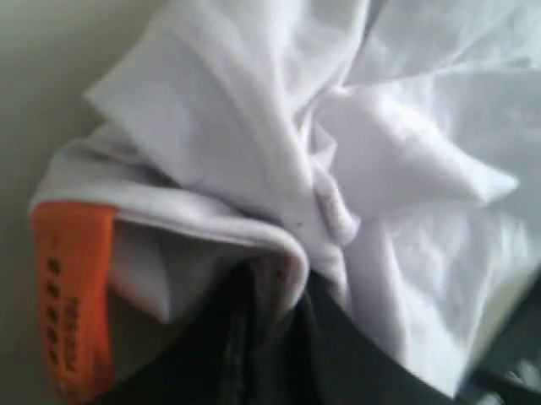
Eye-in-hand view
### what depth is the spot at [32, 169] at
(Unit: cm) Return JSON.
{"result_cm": 8.3}

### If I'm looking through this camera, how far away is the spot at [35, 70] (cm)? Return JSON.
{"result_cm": 8.1}

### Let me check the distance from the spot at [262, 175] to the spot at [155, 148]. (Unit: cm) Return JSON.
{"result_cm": 2.5}

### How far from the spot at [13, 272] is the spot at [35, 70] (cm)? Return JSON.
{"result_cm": 4.0}

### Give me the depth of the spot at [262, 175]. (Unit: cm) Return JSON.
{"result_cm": 9.8}

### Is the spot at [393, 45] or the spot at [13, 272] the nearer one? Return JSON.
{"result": "spot at [13, 272]"}

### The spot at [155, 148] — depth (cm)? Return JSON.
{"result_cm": 9.0}

